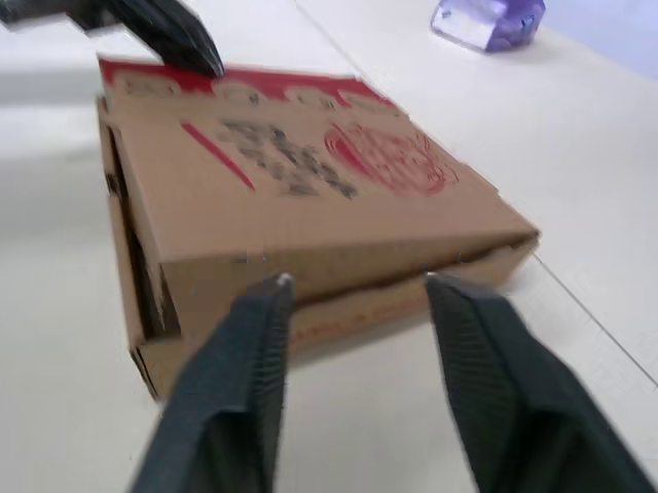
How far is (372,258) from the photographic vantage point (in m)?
0.16

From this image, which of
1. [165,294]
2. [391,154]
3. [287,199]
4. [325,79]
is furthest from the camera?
[325,79]

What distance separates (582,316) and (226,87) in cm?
23.8

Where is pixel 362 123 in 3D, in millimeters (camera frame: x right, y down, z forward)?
(20, -77, 245)

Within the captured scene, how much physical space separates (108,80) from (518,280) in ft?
0.81

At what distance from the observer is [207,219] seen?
0.468 feet

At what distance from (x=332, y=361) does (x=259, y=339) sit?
0.12 meters

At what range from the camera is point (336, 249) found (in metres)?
0.15

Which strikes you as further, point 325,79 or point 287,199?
point 325,79

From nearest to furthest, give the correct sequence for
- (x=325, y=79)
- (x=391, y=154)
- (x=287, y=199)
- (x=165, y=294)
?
(x=165, y=294), (x=287, y=199), (x=391, y=154), (x=325, y=79)

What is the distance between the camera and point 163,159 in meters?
0.17

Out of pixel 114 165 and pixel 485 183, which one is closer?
pixel 114 165

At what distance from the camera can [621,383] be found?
188mm

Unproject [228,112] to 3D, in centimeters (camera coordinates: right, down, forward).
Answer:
(-5.4, -7.3, 21.3)

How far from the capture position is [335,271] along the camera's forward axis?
0.16 meters

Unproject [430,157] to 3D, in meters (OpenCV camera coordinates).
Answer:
(0.058, -0.053, 0.232)

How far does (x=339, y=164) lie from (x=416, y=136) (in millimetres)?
78

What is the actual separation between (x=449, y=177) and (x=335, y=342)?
0.11 meters

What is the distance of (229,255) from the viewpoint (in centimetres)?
13.2

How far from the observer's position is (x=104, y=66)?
0.22m

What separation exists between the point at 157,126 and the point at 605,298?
25.5 centimetres

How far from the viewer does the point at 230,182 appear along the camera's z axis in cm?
16.5
